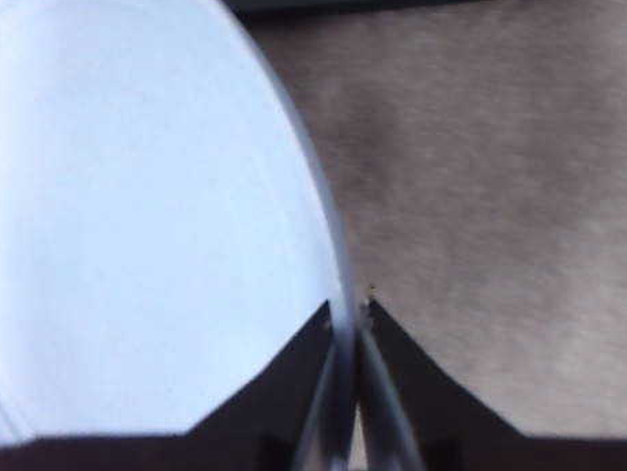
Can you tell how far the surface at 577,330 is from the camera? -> About 0.210 metres from the camera.
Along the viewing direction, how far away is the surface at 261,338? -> 0.159 metres, roughly.
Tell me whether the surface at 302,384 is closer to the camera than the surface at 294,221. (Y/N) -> Y
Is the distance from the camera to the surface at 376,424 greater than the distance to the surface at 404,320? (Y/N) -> N
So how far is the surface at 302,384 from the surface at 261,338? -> About 0.066 metres, straight-line.
